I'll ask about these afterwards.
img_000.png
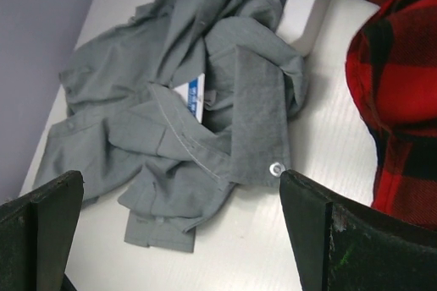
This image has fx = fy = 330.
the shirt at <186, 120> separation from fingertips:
17.2 cm
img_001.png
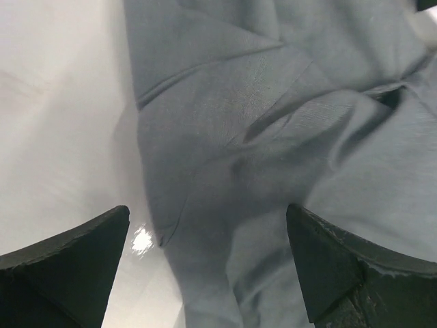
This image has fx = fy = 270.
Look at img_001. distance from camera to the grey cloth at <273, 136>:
18.1 cm
